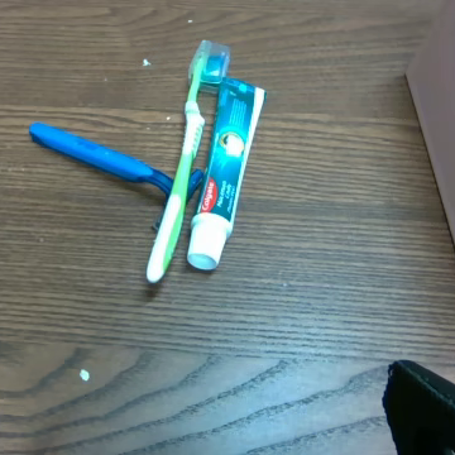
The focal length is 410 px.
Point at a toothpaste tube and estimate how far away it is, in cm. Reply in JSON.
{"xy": [240, 103], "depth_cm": 25.8}
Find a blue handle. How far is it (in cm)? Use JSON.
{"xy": [49, 137], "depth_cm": 24.7}
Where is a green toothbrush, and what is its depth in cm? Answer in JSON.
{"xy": [212, 56], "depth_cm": 29.2}
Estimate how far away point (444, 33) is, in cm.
24.3
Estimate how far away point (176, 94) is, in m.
0.286
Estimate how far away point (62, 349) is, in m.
0.191
